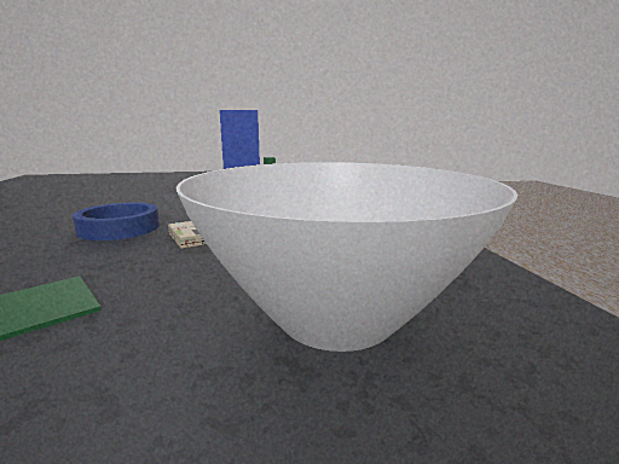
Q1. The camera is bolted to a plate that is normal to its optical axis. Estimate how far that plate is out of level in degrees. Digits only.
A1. 73

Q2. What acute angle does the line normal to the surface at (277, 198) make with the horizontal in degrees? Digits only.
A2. 27

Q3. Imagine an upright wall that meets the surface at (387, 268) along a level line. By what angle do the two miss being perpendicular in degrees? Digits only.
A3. 64

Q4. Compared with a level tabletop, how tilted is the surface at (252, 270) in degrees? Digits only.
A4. 61

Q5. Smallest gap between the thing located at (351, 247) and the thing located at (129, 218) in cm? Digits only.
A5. 20.7

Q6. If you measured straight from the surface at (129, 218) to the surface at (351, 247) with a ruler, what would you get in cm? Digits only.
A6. 36.2

